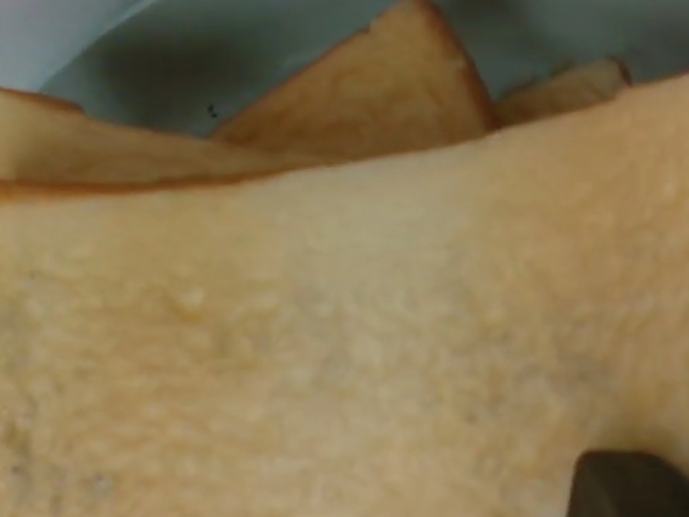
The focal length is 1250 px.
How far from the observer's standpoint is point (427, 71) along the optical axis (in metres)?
0.196

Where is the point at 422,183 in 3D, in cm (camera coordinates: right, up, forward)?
(0.9, 0.9, 15.3)

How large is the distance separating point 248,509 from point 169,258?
0.112ft

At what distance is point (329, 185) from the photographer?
0.521 ft

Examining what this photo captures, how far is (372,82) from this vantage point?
7.84 inches

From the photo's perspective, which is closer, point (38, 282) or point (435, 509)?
point (435, 509)

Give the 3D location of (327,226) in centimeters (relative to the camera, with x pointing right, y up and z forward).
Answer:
(-0.2, 0.4, 15.7)

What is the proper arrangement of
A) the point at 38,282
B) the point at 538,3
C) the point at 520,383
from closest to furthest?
1. the point at 520,383
2. the point at 38,282
3. the point at 538,3

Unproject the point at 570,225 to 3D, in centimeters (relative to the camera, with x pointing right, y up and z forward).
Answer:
(2.5, 0.4, 14.2)

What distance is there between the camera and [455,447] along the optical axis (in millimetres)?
141

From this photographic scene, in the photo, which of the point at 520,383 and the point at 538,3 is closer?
the point at 520,383

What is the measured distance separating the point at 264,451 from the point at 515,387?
0.032 m

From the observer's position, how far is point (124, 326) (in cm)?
16.1

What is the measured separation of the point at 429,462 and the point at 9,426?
0.190ft

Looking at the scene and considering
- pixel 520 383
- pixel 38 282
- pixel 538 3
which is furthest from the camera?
pixel 538 3

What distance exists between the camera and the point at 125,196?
16.7 centimetres

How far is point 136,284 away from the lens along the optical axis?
16.2cm

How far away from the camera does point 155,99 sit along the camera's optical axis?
23.7 centimetres

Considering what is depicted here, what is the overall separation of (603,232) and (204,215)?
5.2 cm

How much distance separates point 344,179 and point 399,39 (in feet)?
0.157

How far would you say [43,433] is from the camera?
0.162 metres

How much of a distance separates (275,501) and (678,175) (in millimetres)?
59

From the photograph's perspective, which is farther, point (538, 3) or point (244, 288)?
point (538, 3)
